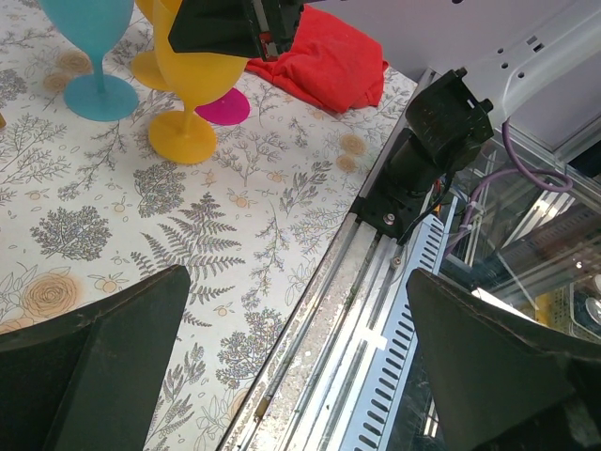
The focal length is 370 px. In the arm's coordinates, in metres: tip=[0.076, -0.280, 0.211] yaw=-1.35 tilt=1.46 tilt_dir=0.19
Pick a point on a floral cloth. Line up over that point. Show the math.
Floral cloth: at (99, 213)
Where the gripper would land: (219, 376)
Offset right in the picture ≈ -0.132 m
Offset up in the picture ≈ 0.137 m
Picture right, in the arm's axes = (cos(yaw), sin(yaw)) = (cos(-1.35), sin(-1.35)) = (0.219, -0.976)
Picture up, in the arm's axes = (-sin(yaw), cos(yaw)) = (0.976, 0.219)
Move = offset right × picture right + offset up × picture up = -0.132 × (0.219, -0.976) + 0.137 × (0.976, 0.219) = (0.105, 0.159) m
New position = tip + move = (0.076, -0.280) + (0.105, 0.159) = (0.181, -0.121) m
Distance to move = √(0.105² + 0.159²) = 0.191 m
Already lined up (within 0.02 m)? 0.191 ≥ 0.02, so no
